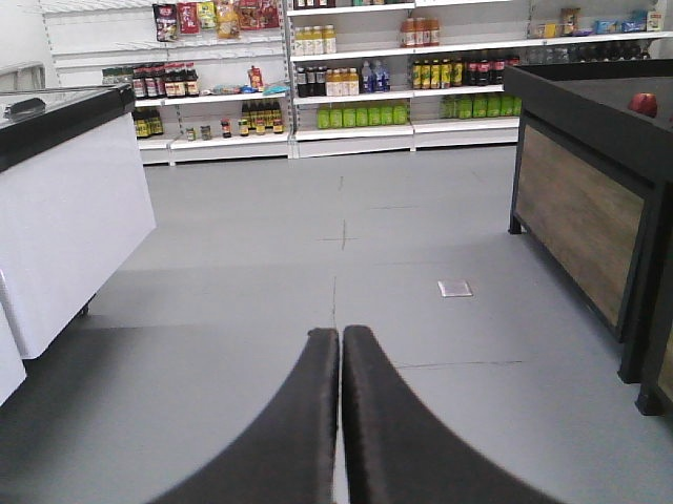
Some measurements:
> Can you tell how far point (358, 330) is from the camera? Give it in feet. Just the number.
0.4
> What is the depth value of point (279, 450)? Give it in feet. Just the number.
0.2
> Which is the more distant of point (391, 118) and point (73, 89)?
point (391, 118)
